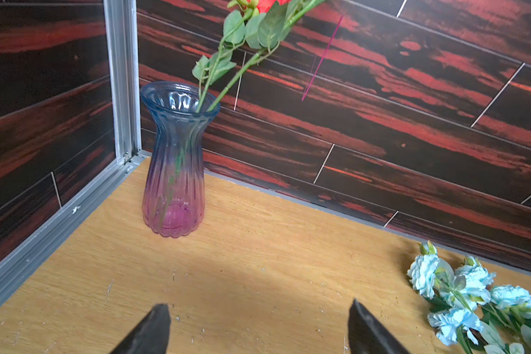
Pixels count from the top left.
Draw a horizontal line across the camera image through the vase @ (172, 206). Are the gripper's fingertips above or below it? In the camera image, the gripper's fingertips are below the vase @ (172, 206).
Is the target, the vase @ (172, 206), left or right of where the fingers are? Should be left.
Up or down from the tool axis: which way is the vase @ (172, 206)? Move the gripper down.
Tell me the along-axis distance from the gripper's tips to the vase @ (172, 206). Roughly 25.7cm ahead of the tips.
